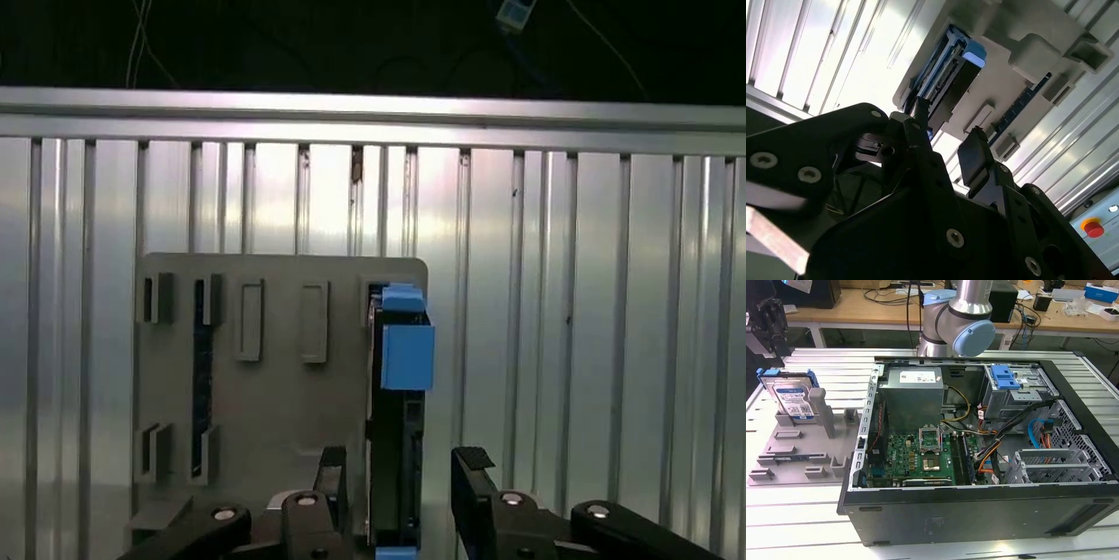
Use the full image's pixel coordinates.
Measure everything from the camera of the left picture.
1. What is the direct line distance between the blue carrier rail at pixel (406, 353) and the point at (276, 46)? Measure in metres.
1.20 metres.
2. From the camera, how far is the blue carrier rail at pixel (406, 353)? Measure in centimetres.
19 centimetres.
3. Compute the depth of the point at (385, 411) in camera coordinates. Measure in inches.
8 inches.
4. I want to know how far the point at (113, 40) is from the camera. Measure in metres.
1.19 metres.
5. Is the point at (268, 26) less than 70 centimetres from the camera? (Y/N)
N.
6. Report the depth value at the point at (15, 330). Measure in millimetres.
347 millimetres.
